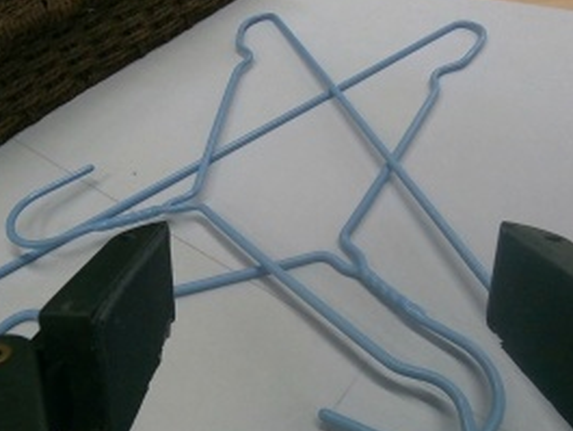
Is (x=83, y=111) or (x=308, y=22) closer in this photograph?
(x=83, y=111)

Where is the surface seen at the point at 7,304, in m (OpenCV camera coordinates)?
(-0.134, 0.043, 0.224)

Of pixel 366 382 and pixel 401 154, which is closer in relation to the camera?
pixel 366 382

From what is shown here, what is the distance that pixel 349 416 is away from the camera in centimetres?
16.5

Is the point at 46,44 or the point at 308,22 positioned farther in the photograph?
the point at 308,22

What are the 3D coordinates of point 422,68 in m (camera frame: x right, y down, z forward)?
(0.089, -0.096, 0.308)

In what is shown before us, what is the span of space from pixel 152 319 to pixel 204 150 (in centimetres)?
20.7

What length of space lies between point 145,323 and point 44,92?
0.306 metres

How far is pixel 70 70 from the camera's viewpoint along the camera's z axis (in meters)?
0.339

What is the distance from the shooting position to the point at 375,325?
0.188 meters

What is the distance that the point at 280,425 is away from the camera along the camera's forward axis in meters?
0.167

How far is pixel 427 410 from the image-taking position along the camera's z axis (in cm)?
16.2

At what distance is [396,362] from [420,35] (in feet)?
0.823

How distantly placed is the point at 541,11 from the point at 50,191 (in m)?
0.349

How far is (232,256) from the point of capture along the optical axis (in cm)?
22.5

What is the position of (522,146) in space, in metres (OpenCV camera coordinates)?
(0.123, -0.036, 0.245)

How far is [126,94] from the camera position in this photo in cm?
34.2

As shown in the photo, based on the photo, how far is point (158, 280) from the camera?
91 mm

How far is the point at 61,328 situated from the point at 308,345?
0.132 m

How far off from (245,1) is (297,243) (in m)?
0.285

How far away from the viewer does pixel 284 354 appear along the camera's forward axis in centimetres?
18.5

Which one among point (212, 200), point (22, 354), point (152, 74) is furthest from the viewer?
point (152, 74)

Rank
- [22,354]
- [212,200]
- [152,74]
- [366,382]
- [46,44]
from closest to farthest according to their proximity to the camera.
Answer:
[22,354]
[366,382]
[212,200]
[46,44]
[152,74]
